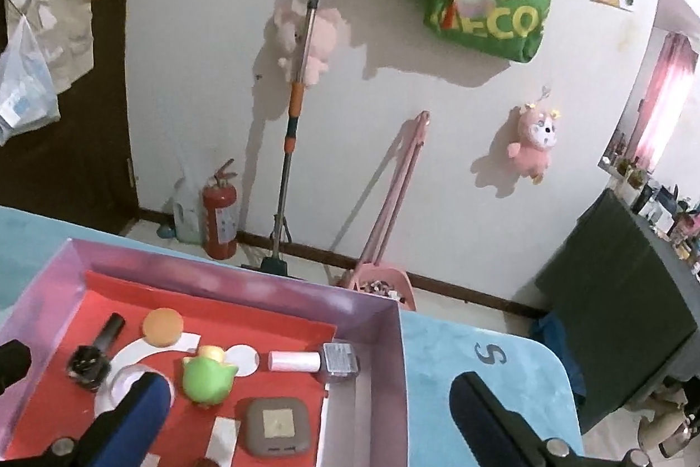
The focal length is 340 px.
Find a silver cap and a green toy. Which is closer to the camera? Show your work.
Silver cap: at (311, 360), depth ~ 27.9 cm
Green toy: at (206, 377), depth ~ 24.2 cm
Compare the depths: 24.2 < 27.9
Closer to the camera: green toy
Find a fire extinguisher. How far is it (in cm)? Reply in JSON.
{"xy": [219, 214], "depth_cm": 119.4}
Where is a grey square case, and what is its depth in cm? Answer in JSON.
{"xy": [278, 427], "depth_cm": 23.4}
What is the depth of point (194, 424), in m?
0.24
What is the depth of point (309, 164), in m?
1.13
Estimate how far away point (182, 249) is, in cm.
133.9
